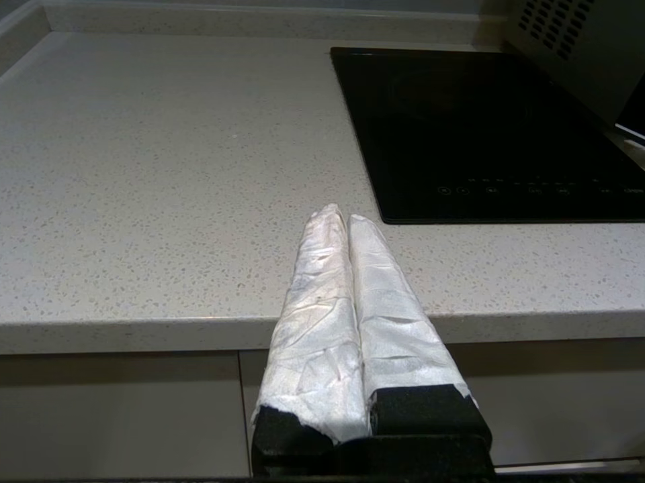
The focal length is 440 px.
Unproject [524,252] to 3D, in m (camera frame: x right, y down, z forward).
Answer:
(0.177, 0.010, 0.391)

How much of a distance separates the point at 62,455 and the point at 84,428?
6.6 centimetres

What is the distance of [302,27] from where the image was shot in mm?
749

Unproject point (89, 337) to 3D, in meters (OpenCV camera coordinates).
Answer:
(-0.173, 0.072, 0.315)

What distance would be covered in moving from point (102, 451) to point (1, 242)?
233mm

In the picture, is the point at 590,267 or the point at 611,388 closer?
the point at 590,267

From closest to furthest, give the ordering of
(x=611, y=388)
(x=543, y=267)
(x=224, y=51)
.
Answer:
(x=543, y=267) < (x=611, y=388) < (x=224, y=51)

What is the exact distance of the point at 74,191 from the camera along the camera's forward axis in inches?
16.15

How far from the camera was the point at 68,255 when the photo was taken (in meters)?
0.350

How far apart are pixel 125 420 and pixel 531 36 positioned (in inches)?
30.02

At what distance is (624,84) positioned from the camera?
515mm

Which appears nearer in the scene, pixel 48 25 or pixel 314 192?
pixel 314 192

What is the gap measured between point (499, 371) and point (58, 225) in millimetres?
422

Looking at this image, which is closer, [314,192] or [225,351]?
[225,351]

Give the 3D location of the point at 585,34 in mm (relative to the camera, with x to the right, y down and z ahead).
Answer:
(335, -265, 575)

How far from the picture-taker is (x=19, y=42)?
2.052 feet

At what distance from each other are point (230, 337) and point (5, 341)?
166mm

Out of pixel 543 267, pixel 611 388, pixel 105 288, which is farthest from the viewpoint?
pixel 611 388

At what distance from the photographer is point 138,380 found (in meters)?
0.360

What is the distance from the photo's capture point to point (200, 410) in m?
0.399

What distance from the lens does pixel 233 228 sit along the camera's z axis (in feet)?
1.268

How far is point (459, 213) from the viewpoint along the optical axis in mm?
419

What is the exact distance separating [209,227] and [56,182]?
171mm
